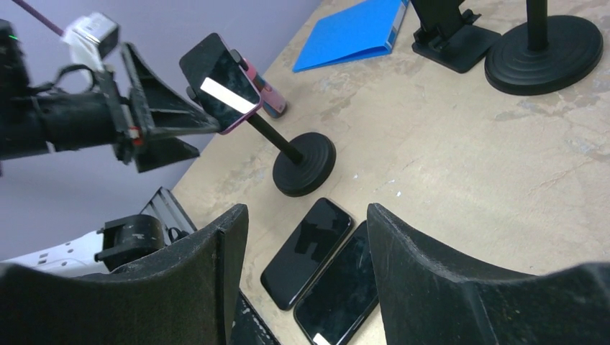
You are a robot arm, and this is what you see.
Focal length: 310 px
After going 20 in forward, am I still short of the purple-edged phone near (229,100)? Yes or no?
No

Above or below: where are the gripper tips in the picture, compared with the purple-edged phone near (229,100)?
Below

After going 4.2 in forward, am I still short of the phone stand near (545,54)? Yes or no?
Yes

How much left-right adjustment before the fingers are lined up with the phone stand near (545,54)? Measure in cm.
Right 26.7 cm

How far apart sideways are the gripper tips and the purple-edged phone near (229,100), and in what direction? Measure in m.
Left 0.097 m

